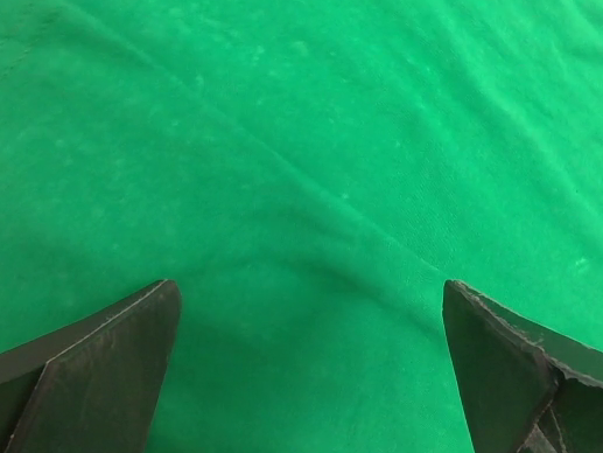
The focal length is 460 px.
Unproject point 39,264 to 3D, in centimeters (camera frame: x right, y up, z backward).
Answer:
(-7.7, -1.1, -13.8)

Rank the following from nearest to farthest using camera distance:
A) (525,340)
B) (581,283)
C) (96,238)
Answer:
(525,340) → (96,238) → (581,283)

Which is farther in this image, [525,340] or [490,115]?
[490,115]

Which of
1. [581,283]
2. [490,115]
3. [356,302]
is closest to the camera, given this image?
[356,302]

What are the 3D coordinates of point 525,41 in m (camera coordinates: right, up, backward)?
(0.124, 0.102, -0.239)

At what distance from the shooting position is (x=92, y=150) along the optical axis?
0.482 ft

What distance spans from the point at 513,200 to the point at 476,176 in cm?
2.7

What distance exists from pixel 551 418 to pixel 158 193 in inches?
4.99

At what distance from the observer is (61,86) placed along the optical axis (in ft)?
0.476

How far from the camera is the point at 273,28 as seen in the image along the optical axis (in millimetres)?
177

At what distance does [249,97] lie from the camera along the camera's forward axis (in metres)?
0.168

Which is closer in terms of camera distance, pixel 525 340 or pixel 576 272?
pixel 525 340

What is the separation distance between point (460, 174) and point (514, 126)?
4.6 centimetres

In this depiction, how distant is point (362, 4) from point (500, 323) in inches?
6.02

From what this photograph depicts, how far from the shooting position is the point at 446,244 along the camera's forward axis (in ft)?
0.655

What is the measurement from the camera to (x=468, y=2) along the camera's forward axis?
0.732 feet

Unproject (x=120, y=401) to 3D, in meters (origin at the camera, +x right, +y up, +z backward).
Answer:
(-0.043, -0.041, -0.111)

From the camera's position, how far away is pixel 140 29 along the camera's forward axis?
155 millimetres

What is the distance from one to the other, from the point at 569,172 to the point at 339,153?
14.6 centimetres

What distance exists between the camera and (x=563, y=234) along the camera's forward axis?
23.4 centimetres

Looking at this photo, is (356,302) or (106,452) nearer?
(106,452)

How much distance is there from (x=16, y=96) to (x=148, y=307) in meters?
0.076

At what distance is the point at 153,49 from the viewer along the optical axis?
15.7cm
